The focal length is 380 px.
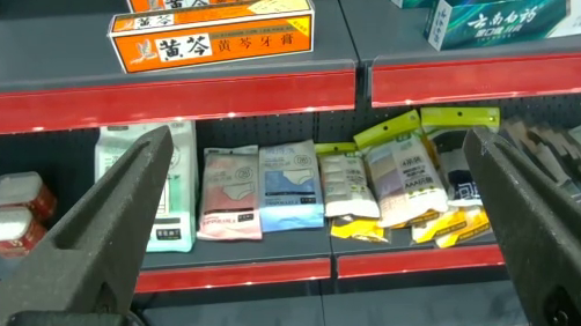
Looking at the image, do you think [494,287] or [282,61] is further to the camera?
[494,287]

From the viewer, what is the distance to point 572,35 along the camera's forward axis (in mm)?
395

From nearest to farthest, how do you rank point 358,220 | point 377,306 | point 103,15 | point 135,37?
point 135,37
point 103,15
point 358,220
point 377,306

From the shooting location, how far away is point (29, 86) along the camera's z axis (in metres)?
0.356

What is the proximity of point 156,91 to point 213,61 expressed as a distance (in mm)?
61

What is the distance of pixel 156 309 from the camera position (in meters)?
0.997

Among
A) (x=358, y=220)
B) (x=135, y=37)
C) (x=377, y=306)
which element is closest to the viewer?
(x=135, y=37)

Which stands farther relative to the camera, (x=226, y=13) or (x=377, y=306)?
(x=377, y=306)

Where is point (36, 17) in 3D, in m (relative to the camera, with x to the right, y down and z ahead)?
(-0.303, -0.173, 0.445)

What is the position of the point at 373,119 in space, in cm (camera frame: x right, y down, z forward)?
(17.4, -9.2, 81.0)

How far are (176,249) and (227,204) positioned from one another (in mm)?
120

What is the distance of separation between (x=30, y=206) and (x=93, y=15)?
451 millimetres

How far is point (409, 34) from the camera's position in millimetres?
393

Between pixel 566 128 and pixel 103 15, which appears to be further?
pixel 566 128

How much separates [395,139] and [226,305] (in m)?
0.612

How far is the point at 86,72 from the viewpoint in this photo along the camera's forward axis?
36.2 centimetres

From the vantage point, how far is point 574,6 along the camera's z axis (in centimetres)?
37.2

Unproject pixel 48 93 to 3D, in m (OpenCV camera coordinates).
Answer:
(-0.229, -0.066, 0.355)

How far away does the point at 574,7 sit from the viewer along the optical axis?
373 mm

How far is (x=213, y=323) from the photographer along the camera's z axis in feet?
3.224

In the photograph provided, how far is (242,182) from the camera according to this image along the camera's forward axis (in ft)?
2.451

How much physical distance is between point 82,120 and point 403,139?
58.9cm

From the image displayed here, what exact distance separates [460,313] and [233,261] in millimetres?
660
